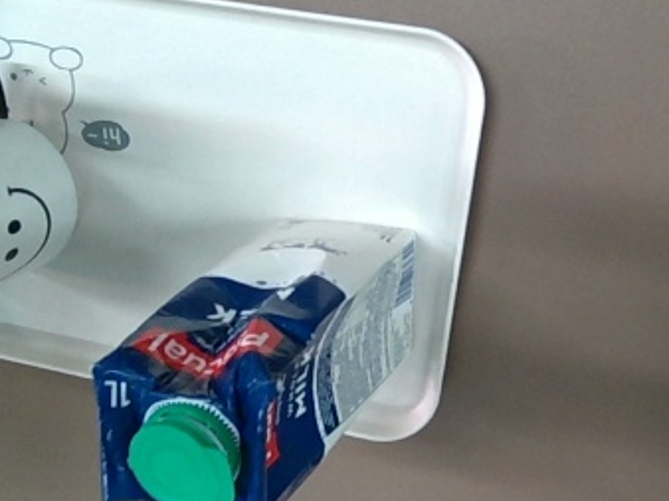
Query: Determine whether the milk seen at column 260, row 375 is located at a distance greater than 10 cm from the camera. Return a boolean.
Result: True
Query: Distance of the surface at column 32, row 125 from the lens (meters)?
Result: 0.456 m
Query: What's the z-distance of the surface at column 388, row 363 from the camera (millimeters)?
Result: 388 mm
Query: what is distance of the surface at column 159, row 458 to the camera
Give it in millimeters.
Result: 239 mm
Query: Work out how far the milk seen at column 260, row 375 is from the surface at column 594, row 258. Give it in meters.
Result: 0.208 m
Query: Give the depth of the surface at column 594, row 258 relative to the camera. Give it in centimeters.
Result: 37.5 cm
